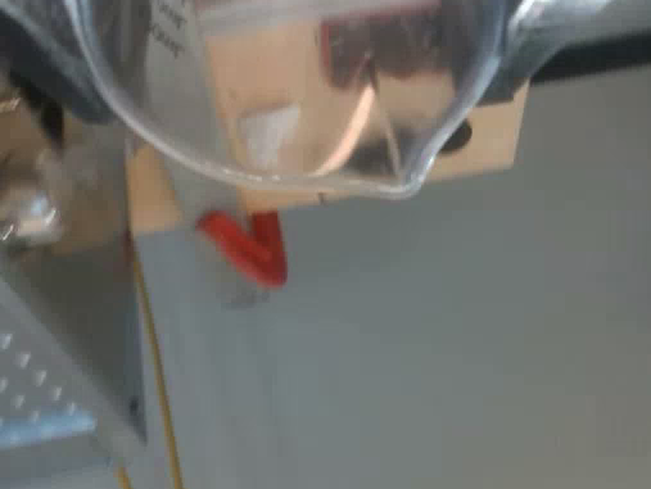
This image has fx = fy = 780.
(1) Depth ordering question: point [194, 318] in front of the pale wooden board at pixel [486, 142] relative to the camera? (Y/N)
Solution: N
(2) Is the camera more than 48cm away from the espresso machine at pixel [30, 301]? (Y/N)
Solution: N
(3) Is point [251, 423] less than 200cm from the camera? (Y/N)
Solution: Y
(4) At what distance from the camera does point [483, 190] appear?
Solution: About 138.6cm
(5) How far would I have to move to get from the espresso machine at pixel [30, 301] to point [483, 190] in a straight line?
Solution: About 114.2cm
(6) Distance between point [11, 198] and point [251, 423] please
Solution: About 86.8cm
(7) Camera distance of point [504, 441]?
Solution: About 109.5cm
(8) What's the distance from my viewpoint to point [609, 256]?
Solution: About 128.5cm
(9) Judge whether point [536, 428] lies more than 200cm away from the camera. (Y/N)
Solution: N
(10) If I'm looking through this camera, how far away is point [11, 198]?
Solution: About 31.2cm
